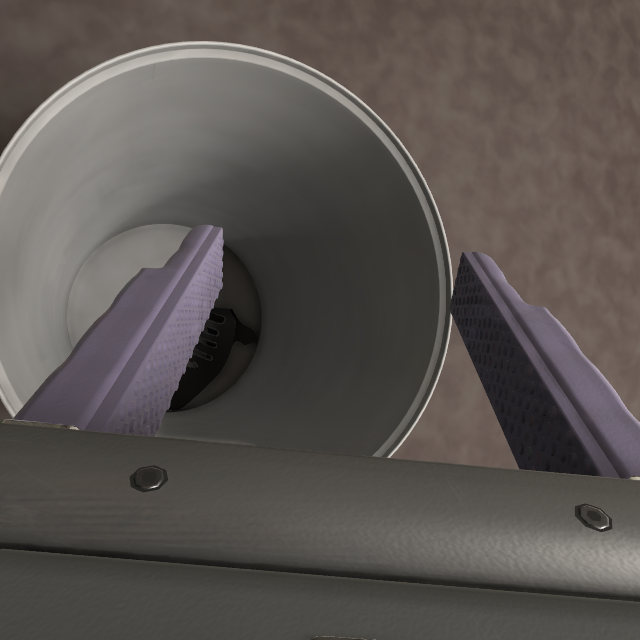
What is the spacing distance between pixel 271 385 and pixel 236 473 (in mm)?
558

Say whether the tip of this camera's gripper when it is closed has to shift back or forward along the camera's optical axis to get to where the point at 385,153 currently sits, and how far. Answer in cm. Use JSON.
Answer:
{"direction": "forward", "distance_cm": 19.2}

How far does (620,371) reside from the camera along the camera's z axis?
1.008 meters

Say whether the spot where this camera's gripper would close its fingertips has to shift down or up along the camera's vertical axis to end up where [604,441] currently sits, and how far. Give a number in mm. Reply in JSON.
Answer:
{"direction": "down", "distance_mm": 42}

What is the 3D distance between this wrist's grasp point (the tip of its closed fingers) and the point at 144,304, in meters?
0.087

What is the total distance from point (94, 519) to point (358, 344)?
17.28 inches

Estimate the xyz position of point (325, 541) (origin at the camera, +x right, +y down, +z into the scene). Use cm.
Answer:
(0.1, 2.6, 6.5)

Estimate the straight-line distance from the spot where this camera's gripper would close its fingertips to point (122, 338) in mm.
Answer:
102

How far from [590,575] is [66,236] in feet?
1.737

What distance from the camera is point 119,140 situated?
418 millimetres

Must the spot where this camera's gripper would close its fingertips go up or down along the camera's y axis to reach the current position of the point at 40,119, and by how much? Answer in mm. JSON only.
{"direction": "up", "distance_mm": 92}

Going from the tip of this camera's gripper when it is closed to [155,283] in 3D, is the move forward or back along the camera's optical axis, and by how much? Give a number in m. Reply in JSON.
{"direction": "back", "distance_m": 0.058}

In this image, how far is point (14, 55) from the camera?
25.99 inches

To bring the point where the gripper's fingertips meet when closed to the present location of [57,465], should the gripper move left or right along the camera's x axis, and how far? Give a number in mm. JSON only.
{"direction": "left", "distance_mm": 41}

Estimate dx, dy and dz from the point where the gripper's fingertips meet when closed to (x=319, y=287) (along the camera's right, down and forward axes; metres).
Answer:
(-0.008, -0.015, 0.376)

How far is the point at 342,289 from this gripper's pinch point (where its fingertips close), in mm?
332

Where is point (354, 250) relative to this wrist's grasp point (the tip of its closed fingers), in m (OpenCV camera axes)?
(0.024, -0.044, 0.295)

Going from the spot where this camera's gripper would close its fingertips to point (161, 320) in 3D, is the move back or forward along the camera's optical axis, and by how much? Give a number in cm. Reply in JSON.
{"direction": "back", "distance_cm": 7.4}

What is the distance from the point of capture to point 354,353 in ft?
1.642

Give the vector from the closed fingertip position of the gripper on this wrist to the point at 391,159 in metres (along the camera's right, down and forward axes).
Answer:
(0.044, -0.097, 0.192)
